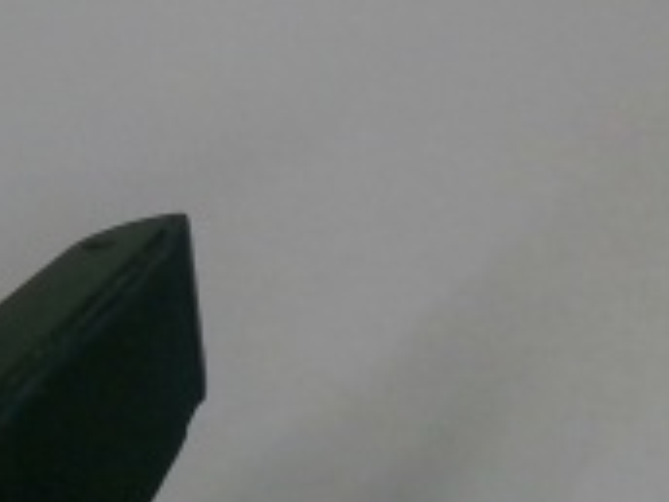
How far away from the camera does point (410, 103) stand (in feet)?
0.747

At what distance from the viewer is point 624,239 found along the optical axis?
0.660 ft

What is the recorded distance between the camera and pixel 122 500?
0.083 m

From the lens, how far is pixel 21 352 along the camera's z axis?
0.235 ft

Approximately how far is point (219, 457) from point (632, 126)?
14.1 cm

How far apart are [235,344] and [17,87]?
0.094 m

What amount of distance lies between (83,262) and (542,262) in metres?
0.129

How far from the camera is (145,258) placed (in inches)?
3.48

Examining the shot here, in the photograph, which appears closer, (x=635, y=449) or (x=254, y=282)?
(x=635, y=449)

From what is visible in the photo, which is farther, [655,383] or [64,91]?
[64,91]

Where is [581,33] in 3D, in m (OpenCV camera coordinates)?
(0.077, -0.068, 0.253)

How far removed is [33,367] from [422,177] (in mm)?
149

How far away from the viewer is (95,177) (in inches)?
8.13

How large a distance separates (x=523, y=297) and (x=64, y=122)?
11.9 centimetres

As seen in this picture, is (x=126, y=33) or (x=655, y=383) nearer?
(x=655, y=383)

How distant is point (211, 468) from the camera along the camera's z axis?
0.539 ft

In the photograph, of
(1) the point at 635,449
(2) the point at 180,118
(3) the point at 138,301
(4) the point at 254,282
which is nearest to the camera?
(3) the point at 138,301

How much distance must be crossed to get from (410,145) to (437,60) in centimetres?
3.7

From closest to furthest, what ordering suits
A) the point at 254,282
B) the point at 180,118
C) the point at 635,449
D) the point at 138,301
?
the point at 138,301 < the point at 635,449 < the point at 254,282 < the point at 180,118

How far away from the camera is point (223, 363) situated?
0.178 meters

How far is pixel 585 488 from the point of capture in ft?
0.536

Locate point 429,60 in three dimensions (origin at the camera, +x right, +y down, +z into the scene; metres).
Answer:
(0.028, -0.055, 0.240)

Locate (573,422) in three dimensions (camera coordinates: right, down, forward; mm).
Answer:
(50, 36, 172)
